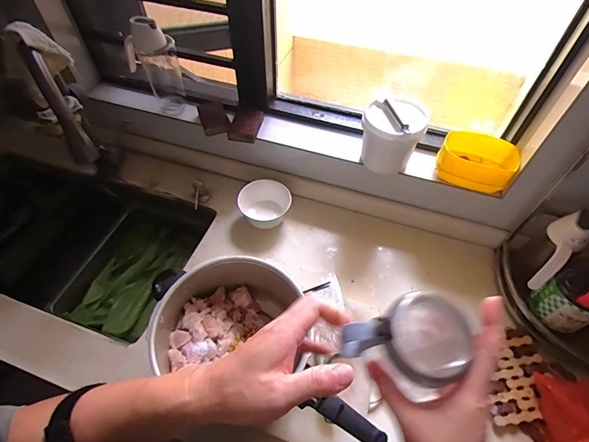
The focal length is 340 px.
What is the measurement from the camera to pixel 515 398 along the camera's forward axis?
60.7 cm

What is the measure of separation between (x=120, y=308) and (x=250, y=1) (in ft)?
2.457

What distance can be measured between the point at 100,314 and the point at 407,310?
29.99 inches

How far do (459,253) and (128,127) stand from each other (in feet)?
2.942

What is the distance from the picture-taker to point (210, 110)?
866 millimetres

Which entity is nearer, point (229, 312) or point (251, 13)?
point (229, 312)

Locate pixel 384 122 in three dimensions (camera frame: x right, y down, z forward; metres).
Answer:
(0.181, -0.198, 0.686)

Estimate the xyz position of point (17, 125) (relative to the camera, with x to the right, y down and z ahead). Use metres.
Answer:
(-0.547, -0.188, 0.673)

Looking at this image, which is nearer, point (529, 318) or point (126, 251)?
point (529, 318)

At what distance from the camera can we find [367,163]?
0.769 m

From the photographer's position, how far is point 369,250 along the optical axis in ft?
2.813

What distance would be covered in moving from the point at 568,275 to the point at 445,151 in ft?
1.040

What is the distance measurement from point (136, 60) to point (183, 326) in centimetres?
68.3

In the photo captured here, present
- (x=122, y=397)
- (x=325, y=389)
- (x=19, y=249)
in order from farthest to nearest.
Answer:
1. (x=19, y=249)
2. (x=122, y=397)
3. (x=325, y=389)

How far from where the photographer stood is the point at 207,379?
283 millimetres

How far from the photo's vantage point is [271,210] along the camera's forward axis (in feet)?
2.849

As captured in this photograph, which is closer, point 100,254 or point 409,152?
point 409,152

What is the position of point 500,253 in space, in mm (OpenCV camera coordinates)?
(466, 74, 770)

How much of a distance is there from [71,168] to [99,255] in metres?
0.237

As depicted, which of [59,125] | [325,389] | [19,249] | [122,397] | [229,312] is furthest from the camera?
[19,249]

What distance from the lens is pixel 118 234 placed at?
91.2cm

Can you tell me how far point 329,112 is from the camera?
87.2 centimetres

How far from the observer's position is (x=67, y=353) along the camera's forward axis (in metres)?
0.647
